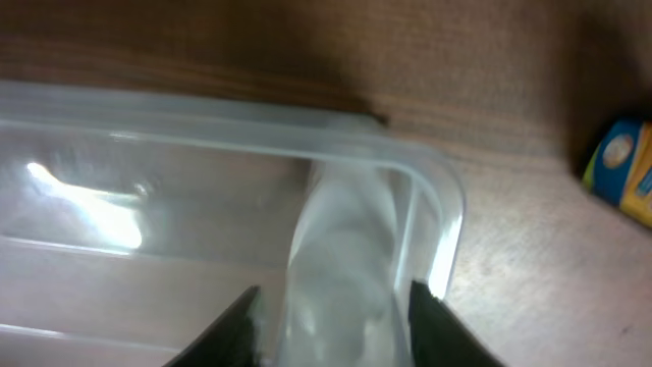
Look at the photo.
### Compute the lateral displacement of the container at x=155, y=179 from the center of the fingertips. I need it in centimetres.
Around 10.8 centimetres left.

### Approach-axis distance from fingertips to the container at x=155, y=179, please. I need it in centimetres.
Still 12.0 centimetres.

